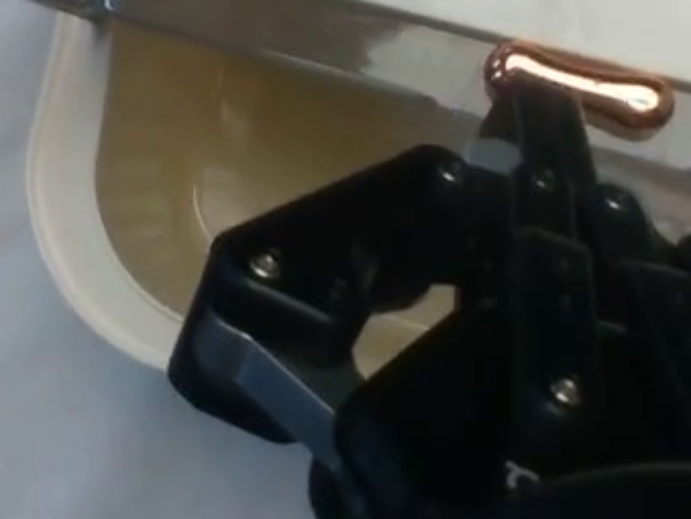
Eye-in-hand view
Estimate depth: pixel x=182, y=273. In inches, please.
About 18 in
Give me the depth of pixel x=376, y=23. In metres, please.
About 0.28 m
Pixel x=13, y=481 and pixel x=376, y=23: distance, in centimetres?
About 38 cm
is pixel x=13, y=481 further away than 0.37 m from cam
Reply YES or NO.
YES
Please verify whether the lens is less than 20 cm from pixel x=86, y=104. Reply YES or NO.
NO
